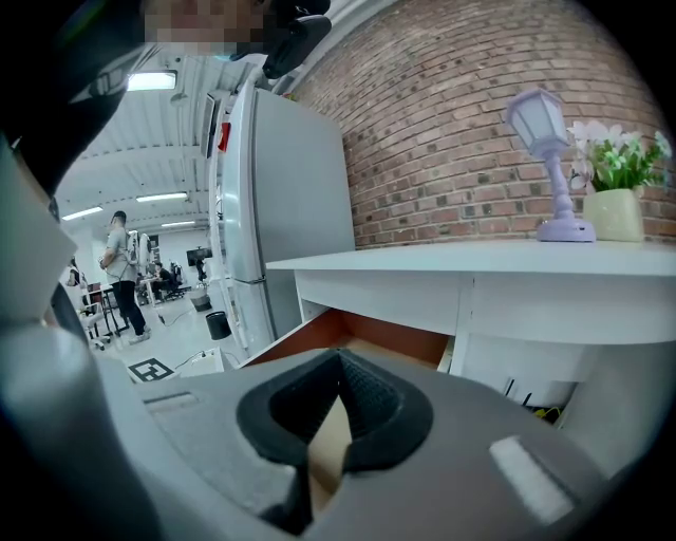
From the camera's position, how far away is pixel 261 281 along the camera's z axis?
523 mm

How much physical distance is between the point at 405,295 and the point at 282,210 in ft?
1.782

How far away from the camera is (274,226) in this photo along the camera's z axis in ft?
1.818

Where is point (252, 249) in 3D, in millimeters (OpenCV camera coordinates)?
(-270, -65, 505)

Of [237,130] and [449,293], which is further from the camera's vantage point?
[237,130]

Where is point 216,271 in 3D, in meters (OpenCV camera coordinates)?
(-1.449, 0.021, 1.730)

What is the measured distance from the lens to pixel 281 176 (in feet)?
1.843

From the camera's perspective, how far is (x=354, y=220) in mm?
939

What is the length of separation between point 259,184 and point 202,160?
3.904 meters

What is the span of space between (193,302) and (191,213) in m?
4.806

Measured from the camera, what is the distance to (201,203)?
179.85 inches

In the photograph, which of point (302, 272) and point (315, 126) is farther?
point (315, 126)

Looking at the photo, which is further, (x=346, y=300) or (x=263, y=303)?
(x=263, y=303)

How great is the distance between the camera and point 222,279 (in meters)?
0.893

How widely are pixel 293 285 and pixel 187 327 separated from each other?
264.3 centimetres

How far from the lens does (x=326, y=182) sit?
0.731 meters

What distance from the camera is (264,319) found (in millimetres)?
537
